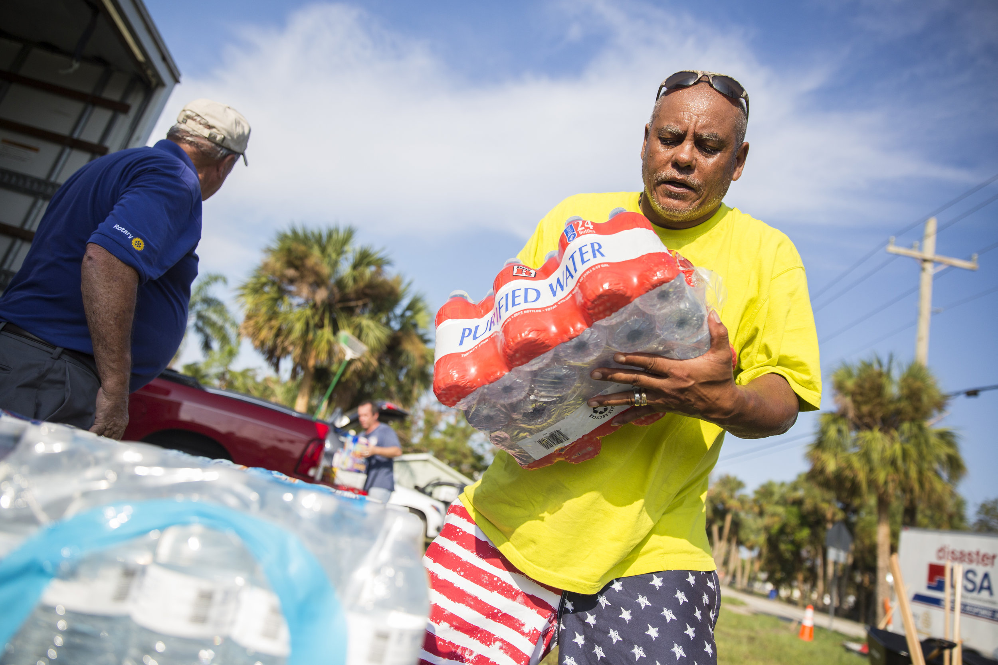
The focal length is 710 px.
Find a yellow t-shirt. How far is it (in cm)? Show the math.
Position in the image: (659, 454)
Opposite edges: (548, 583), (775, 230)
Size in the image = √((775 − 548)² + (583 − 230)²) = 420 px
True size ≈ 66.6 cm
Distance = focal length × true size / size in the image = 710 × 66.6 / 420 = 112.6 cm
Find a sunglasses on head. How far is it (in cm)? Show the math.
Position in the image: (711, 79)
Opposite edges: (663, 81), (747, 93)
Size in the image = √((747 − 663)² + (93 − 81)²) = 85 px
True size ≈ 14.6 cm
Distance = focal length × true size / size in the image = 710 × 14.6 / 85 = 122.0 cm
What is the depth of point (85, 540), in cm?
66.9
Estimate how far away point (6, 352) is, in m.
1.285
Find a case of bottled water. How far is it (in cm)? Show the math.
Position in the image: (569, 336)
Opposite edges: (461, 410), (683, 258)
Size in the image = √((683 − 461)² + (410 − 258)²) = 269 px
True size ≈ 37.6 cm
Distance = focal length × true size / size in the image = 710 × 37.6 / 269 = 99.2 cm
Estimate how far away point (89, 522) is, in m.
0.677
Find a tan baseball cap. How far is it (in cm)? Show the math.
Position in the image: (216, 125)
Opposite edges: (184, 107), (248, 142)
Size in the image = √((248 − 184)² + (142 − 107)²) = 73 px
True size ≈ 16.9 cm
Distance = focal length × true size / size in the image = 710 × 16.9 / 73 = 164.4 cm
